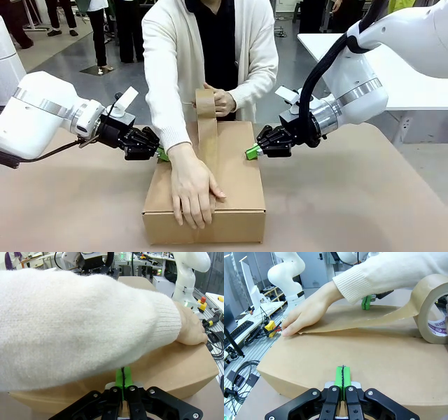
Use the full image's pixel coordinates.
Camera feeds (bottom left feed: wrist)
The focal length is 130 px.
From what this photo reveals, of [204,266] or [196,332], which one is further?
[204,266]

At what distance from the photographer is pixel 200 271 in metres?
0.449

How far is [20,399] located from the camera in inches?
5.83

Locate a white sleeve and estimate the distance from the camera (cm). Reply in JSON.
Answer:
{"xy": [70, 322], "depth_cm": 7.9}

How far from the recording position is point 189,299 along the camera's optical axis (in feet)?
1.996

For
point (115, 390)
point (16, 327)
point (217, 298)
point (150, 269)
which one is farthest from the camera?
point (150, 269)

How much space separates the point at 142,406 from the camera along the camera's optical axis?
7.7cm

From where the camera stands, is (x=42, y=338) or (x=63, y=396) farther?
(x=63, y=396)

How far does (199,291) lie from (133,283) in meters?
3.377

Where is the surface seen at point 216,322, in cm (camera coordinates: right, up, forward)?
(66.1, 9.6, 59.7)

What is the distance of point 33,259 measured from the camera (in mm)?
2531

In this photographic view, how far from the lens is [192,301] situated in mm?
620

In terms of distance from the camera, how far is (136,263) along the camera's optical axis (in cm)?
170.9

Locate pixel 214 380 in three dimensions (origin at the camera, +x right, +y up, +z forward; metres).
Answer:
(0.273, -0.115, 0.243)

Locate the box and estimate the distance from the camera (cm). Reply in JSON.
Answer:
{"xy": [182, 370], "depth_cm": 16.7}

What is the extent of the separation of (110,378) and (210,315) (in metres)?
0.899

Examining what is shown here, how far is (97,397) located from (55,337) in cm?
5.6

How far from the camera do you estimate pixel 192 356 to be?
0.184 m

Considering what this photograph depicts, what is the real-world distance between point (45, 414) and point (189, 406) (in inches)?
10.28
